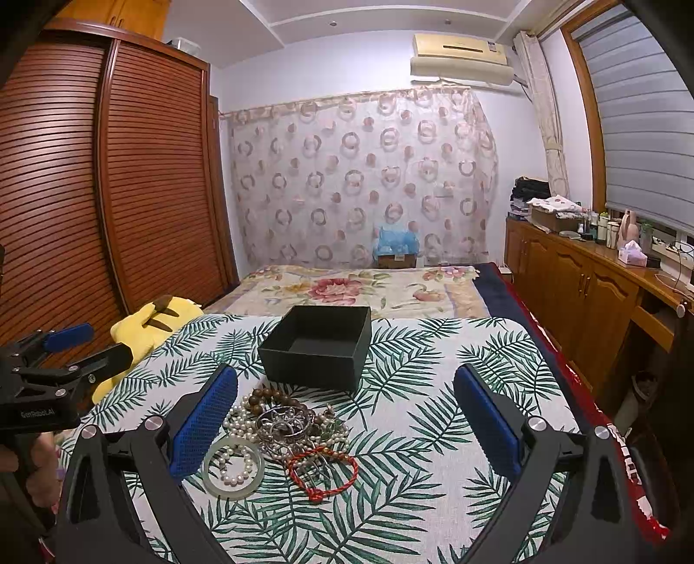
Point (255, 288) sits 1.37 metres from the camera.
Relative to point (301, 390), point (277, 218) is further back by 1.94 metres.
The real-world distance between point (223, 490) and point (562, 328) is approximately 1.73 metres.
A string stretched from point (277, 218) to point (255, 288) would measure 1.11 metres.
